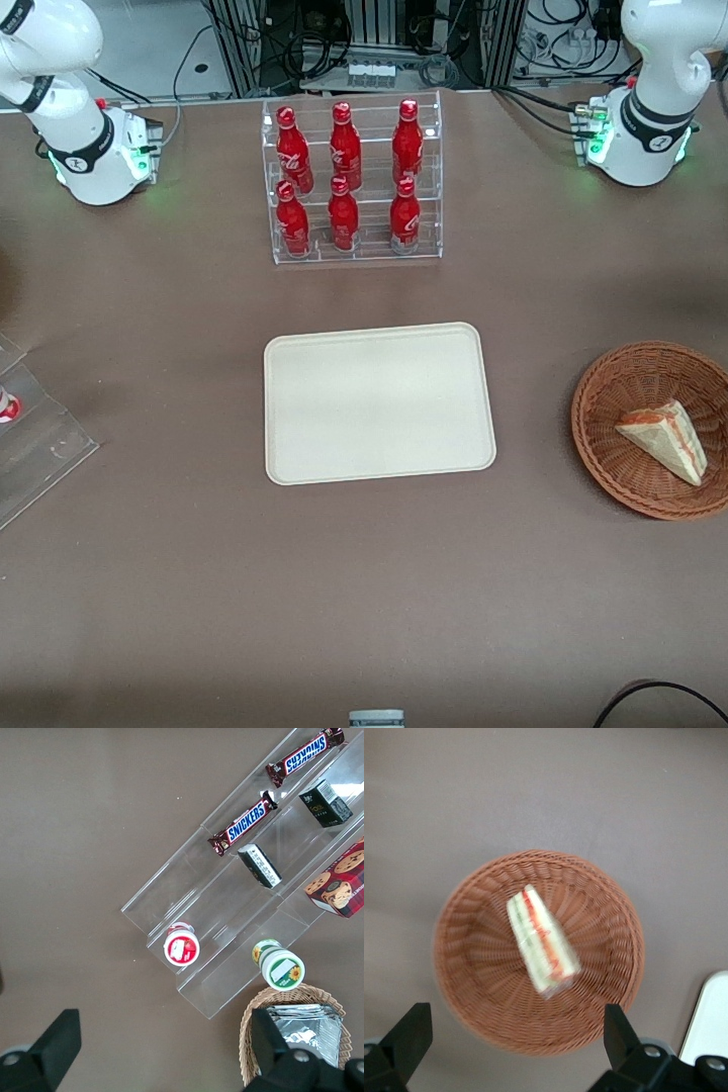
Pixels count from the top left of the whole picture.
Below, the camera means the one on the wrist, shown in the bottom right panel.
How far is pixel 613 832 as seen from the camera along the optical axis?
17.35 inches

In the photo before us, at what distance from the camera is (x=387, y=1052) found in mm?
111

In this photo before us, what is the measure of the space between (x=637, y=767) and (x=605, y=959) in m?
0.285

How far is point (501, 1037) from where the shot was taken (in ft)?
1.413

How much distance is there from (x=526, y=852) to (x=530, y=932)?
0.346 feet

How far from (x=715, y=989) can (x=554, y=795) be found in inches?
15.34

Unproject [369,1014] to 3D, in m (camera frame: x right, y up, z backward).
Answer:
(-0.289, -0.172, -0.473)

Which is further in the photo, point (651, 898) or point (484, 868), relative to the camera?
point (651, 898)

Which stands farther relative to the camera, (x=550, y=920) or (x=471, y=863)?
(x=471, y=863)

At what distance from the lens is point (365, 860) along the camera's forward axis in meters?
0.446

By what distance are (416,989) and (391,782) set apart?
31.9 centimetres

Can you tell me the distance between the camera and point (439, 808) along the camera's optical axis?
438mm

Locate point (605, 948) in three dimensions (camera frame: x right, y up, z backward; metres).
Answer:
(0.088, -0.058, -0.444)

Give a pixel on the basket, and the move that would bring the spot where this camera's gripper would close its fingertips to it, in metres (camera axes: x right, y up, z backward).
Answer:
[471, 979], offset (-0.100, -0.053, -0.288)

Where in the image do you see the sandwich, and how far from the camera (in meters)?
[542,941], 0.353 meters

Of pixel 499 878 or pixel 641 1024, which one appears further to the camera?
pixel 641 1024

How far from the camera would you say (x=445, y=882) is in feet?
1.475

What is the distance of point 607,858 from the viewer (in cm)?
44.5

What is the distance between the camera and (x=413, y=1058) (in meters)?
0.126
